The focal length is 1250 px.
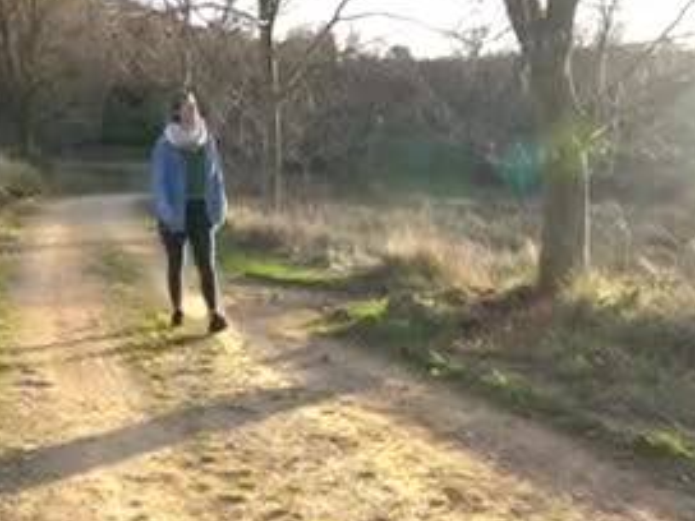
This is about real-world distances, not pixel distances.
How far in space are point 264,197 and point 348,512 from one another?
24996 millimetres

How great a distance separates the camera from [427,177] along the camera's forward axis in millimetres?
59476

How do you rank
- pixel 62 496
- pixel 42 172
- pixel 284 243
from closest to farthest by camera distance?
1. pixel 62 496
2. pixel 284 243
3. pixel 42 172

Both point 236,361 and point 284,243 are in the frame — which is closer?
point 236,361

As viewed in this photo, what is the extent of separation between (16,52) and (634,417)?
171 feet

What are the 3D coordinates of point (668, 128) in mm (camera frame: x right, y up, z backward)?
(12184, 5022, -48653)

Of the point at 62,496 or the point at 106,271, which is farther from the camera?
the point at 106,271

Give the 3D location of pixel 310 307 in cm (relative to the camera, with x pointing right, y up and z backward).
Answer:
(-42, -54, -1421)

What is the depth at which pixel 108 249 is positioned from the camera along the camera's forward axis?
20.5m

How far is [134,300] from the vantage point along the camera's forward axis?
13551 millimetres

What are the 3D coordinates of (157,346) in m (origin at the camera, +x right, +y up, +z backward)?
(-1.60, -0.72, -10.45)

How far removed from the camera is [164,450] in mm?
7106

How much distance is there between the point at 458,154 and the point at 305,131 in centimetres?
1907

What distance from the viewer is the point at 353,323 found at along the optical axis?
1250 centimetres

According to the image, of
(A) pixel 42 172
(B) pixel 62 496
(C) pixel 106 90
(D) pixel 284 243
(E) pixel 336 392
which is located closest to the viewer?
(B) pixel 62 496

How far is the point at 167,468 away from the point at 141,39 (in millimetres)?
38845

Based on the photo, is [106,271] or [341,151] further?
[341,151]

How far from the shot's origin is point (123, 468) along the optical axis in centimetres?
671

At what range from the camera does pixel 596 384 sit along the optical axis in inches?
362

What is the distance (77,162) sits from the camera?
63174 millimetres

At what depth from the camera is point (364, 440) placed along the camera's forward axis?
7.57 meters

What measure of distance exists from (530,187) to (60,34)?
25682 mm

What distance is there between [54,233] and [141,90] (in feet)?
131
